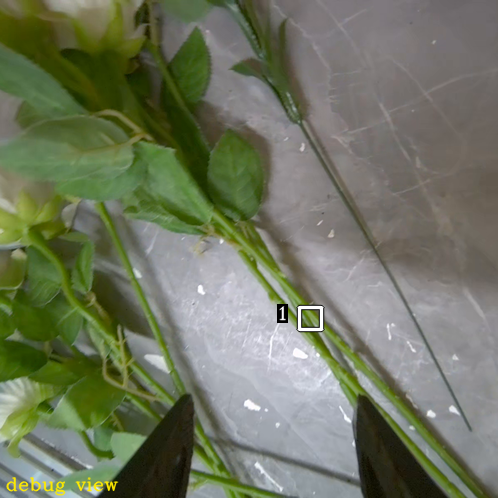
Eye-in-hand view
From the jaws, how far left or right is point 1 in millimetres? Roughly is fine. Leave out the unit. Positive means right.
25
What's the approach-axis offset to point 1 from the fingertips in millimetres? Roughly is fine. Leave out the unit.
76
